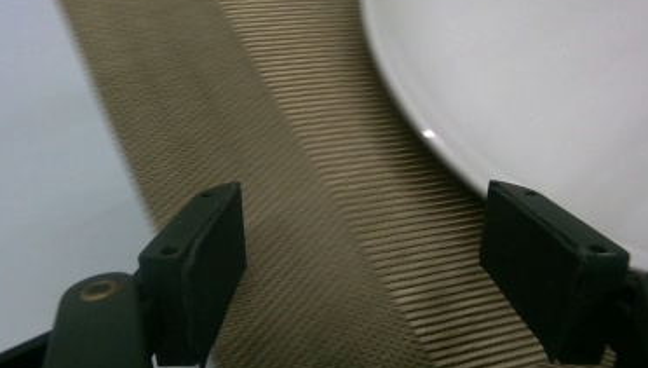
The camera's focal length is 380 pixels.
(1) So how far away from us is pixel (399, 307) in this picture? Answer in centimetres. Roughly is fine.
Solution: approx. 12 centimetres
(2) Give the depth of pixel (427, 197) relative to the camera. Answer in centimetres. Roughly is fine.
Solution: approx. 13 centimetres
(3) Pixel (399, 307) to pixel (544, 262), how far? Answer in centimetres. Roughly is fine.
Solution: approx. 5 centimetres
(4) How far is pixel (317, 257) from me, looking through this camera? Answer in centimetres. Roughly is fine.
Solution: approx. 12 centimetres
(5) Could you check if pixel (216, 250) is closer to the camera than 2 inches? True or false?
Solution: false
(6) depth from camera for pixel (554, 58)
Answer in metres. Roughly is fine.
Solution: approx. 0.16 metres
